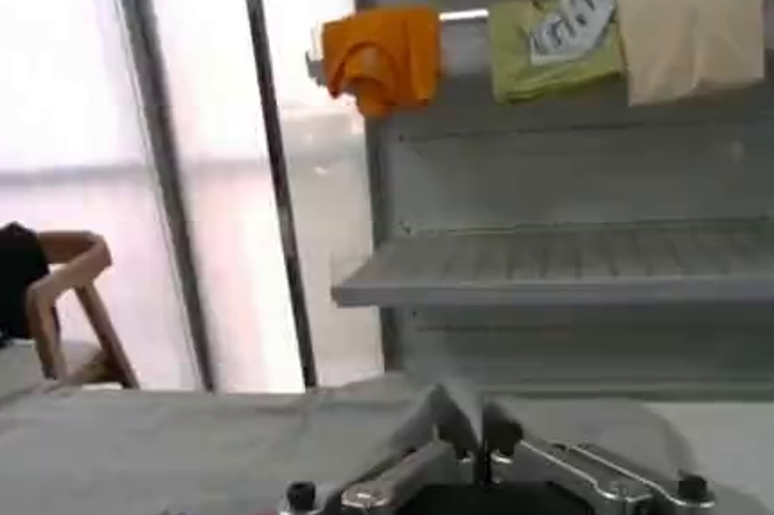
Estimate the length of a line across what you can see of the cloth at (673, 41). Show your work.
Actual size: about 18.8 cm
Edges: (623, 48), (762, 29)
Apparent size = sqrt((762 - 623)^2 + (48 - 29)^2) = 140 px
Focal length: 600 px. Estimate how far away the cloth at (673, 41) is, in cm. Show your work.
Depth = focal length * actual size / apparent size = 600 * 18.8 / 140 = 80.6 cm
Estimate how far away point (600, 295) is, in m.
0.94
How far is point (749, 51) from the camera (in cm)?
81.5
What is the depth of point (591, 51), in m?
0.84
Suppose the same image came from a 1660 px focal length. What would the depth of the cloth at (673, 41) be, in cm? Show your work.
Depth = focal length * actual size / apparent size = 1660 * 18.8 / 140 = 222.9 cm
